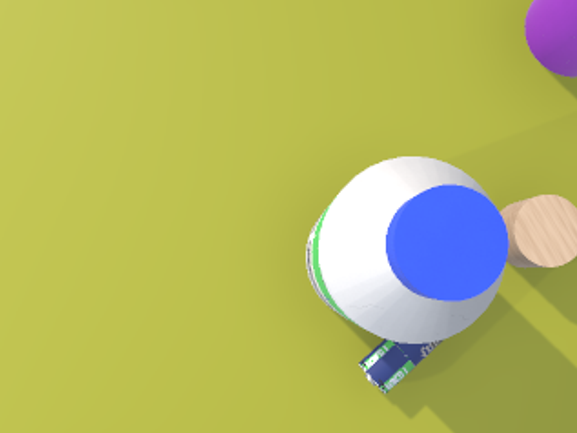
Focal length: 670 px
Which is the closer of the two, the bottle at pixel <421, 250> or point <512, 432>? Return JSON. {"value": "bottle at pixel <421, 250>"}
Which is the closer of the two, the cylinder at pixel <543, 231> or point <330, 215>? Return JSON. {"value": "point <330, 215>"}
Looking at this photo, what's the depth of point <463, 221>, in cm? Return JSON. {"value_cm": 17.0}
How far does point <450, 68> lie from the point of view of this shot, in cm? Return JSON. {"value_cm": 32.4}
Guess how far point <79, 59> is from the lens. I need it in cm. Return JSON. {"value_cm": 32.0}
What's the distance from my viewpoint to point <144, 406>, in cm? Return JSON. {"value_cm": 30.7}
